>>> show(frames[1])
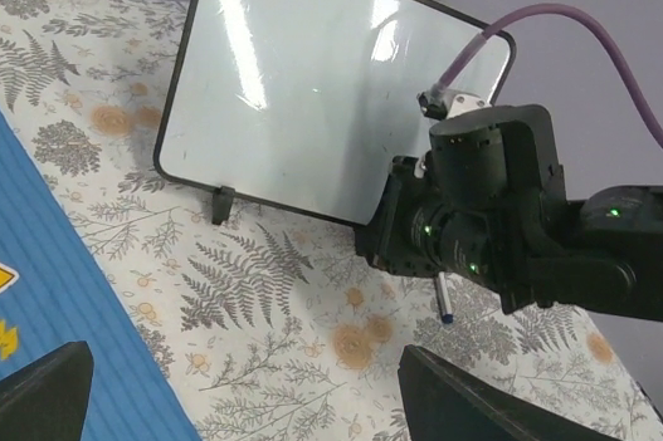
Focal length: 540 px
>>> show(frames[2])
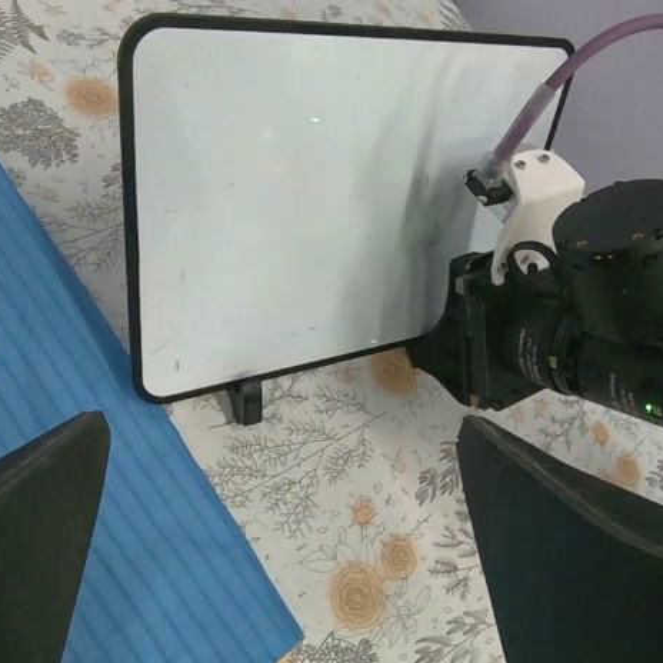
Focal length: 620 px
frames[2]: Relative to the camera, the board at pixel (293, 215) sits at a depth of 35.4 centimeters.
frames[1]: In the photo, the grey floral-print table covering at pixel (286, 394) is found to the right of the gripper.
